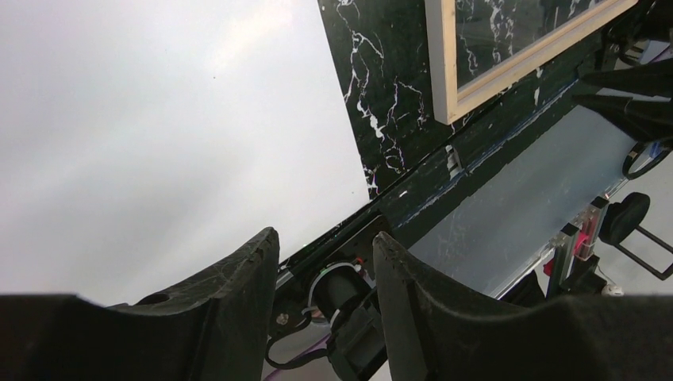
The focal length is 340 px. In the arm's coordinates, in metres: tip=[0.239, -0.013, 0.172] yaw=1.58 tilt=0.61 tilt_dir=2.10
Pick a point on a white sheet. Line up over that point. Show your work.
White sheet: at (178, 140)
Going straight down, the gripper lands at: (221, 120)
Error right in the picture ≈ -0.032 m
Error up in the picture ≈ -0.009 m
Picture right, in the arm's axes = (cos(yaw), sin(yaw)) = (cos(1.58), sin(1.58)) = (-0.009, 1.000)
Picture up, in the arm's axes = (-sin(yaw), cos(yaw)) = (-1.000, -0.009)
Move = error right * picture right + error up * picture up = -0.032 * (-0.009, 1.000) + (-0.009) * (-1.000, -0.009) = (0.009, -0.032) m
Goal = tip + move = (0.239, -0.013) + (0.009, -0.032) = (0.248, -0.045) m
Length of the move = sqrt(0.009^2 + (-0.032)^2) = 0.033 m
Lined up before the move (within 0.02 m)? 0.033 >= 0.02, so no
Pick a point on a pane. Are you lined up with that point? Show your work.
Pane: at (501, 25)
Going straight down, the gripper lands at: (221, 120)
Error right in the picture ≈ 0.309 m
Error up in the picture ≈ 0.045 m
Picture right, in the arm's axes = (cos(yaw), sin(yaw)) = (cos(1.58), sin(1.58)) = (-0.009, 1.000)
Picture up, in the arm's axes = (-sin(yaw), cos(yaw)) = (-1.000, -0.009)
Move = error right * picture right + error up * picture up = 0.309 * (-0.009, 1.000) + 0.045 * (-1.000, -0.009) = (-0.048, 0.309) m
Goal = tip + move = (0.239, -0.013) + (-0.048, 0.309) = (0.191, 0.296) m
Length of the move = sqrt((-0.048)^2 + 0.309^2) = 0.313 m
Lined up (within 0.02 m)? 0.313 >= 0.02, so no
